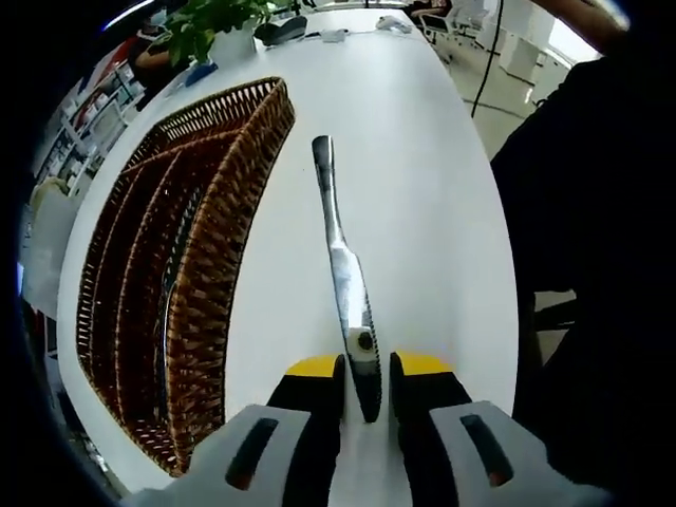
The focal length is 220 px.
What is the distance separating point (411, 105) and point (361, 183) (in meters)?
0.136

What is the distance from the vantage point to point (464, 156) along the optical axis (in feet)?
0.566

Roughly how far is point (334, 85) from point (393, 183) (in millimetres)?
196

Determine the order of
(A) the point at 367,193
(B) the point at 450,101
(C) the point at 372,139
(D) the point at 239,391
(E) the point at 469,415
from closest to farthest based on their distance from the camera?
(E) the point at 469,415, (D) the point at 239,391, (A) the point at 367,193, (C) the point at 372,139, (B) the point at 450,101

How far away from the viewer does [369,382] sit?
0.110 m

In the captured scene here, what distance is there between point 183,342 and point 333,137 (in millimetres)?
200

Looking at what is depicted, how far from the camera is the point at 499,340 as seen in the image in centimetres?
11.7

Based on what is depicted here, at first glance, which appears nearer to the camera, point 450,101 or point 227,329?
point 227,329

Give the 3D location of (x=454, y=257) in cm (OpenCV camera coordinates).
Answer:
(6.3, -0.2, 13.9)

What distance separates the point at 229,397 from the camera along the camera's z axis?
0.111 metres

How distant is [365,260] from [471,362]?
0.308 ft

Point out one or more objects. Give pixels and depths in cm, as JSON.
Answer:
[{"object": "wicker cutlery tray", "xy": [217, 243], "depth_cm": 12.0}, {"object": "table knife", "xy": [344, 269], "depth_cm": 13.9}, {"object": "white table", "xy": [423, 190], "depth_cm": 15.9}]

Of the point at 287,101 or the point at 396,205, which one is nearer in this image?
the point at 396,205

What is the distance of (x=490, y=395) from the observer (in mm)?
104

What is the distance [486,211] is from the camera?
151 mm

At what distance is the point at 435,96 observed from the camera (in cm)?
21.3

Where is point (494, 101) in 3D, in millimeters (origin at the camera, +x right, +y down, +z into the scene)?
(1196, -1390, 1320)

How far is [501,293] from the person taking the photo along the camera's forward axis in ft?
0.421
